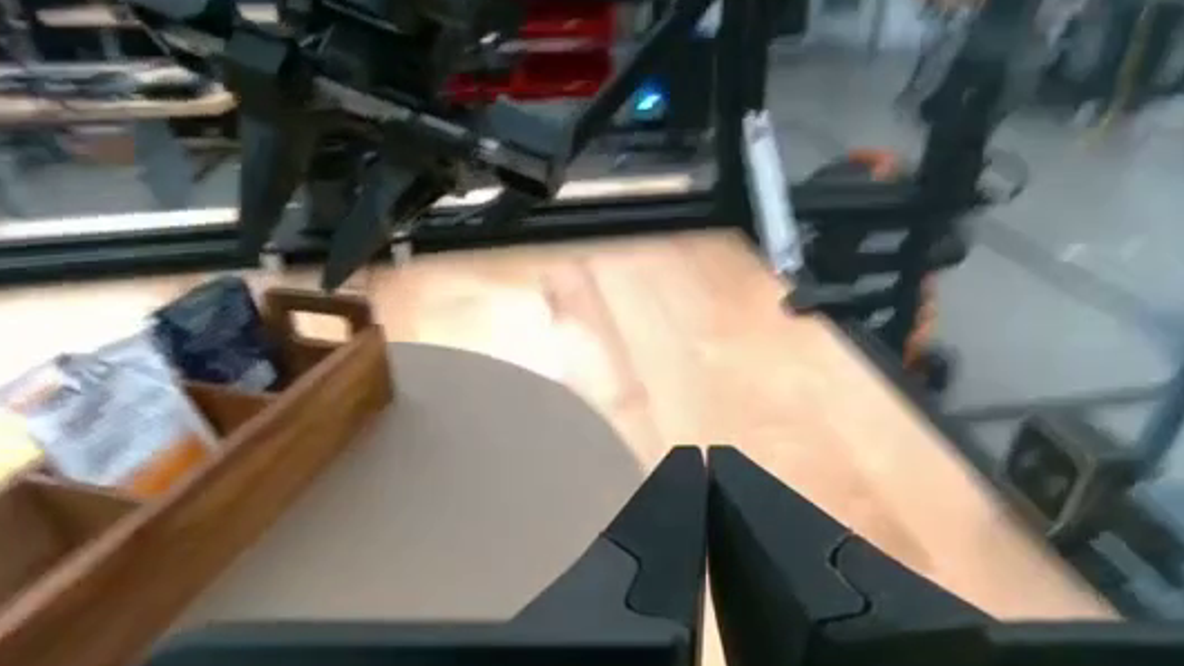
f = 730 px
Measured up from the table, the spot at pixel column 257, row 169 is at 16.2cm.
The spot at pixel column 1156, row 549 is 3.1cm above the table.
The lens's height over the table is 24.3cm.
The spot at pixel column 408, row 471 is 0.0cm above the table.
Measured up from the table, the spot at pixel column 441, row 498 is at 0.0cm.
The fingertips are 17.2cm off the table.
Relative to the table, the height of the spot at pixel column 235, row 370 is 4.0cm.
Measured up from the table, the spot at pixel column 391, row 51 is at 20.2cm.
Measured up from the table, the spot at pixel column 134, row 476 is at 3.3cm.
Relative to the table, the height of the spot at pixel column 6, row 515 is 4.1cm.
